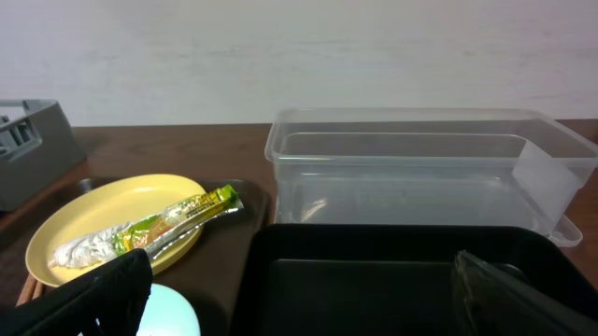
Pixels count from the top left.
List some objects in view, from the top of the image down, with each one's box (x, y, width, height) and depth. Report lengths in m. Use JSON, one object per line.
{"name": "gray plastic basket", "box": [0, 100, 86, 111], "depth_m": 0.445}
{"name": "clear plastic container", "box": [265, 108, 333, 138], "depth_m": 0.296}
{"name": "yellow plate", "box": [25, 175, 181, 112], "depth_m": 0.398}
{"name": "dark tray", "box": [0, 178, 269, 157], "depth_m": 0.298}
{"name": "snack wrapper", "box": [49, 185, 194, 83], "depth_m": 0.306}
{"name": "dark tray", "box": [231, 224, 367, 112], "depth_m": 0.289}
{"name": "wooden chopstick", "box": [16, 274, 27, 32], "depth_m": 0.286}
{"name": "light blue plate", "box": [136, 284, 64, 52], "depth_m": 0.229}

